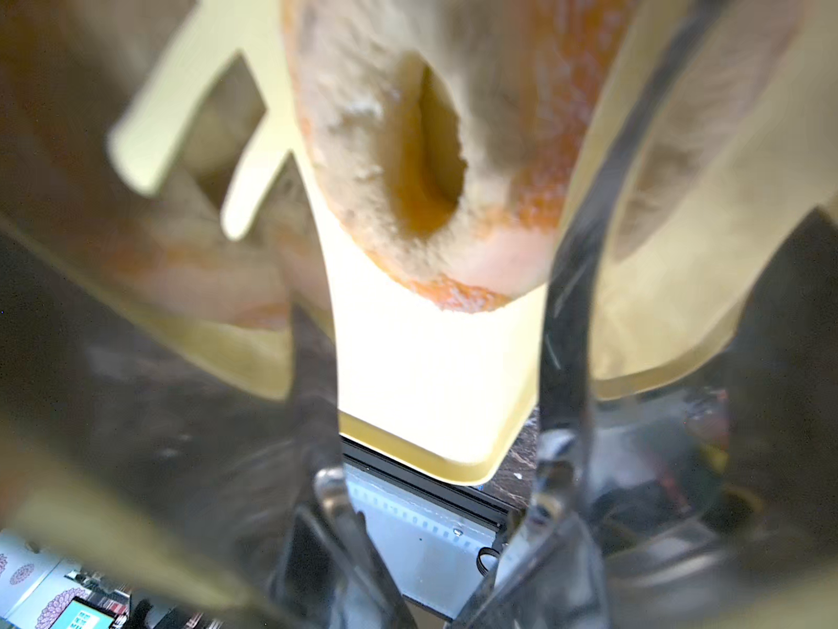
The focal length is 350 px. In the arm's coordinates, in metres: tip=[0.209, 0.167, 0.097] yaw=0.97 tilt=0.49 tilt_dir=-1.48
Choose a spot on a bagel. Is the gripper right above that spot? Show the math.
Bagel: pixel (483, 60)
Spot straight below the gripper: (502, 330)
Offset right in the image ≈ -0.008 m
Offset up in the image ≈ 0.091 m
Image right, in the arm's axes = (cos(yaw), sin(yaw)) = (cos(0.97), sin(0.97)) = (0.565, 0.825)
Image up, in the arm's axes = (-sin(yaw), cos(yaw)) = (-0.825, 0.565)
Move = offset right × image right + offset up × image up = -0.008 × (0.565, 0.825) + 0.091 × (-0.825, 0.565) = (-0.080, 0.045) m
New position = tip + move = (0.209, 0.167) + (-0.080, 0.045) = (0.129, 0.212) m
Distance to move = √((-0.080)² + 0.045²) = 0.092 m
Lined up (within 0.02 m)? 0.092 ≥ 0.02, so no
